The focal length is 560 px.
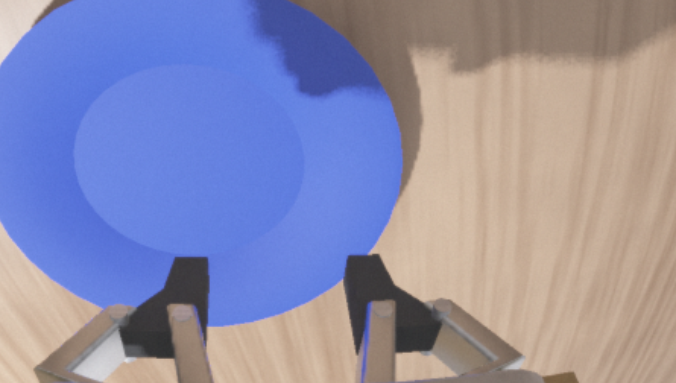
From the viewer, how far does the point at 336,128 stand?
0.626ft

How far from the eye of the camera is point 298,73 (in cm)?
17.6

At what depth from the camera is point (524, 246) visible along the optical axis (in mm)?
259

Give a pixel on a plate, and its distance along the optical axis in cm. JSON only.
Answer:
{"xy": [190, 146], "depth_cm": 19.4}

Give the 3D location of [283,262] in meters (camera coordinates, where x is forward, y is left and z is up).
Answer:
(0.227, 0.022, -0.029)

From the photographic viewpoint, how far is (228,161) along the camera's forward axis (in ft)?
0.658

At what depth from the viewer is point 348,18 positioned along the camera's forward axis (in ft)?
0.585

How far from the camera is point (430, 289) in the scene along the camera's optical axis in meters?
0.267

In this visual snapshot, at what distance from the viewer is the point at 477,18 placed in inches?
7.28

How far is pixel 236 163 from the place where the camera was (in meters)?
0.201
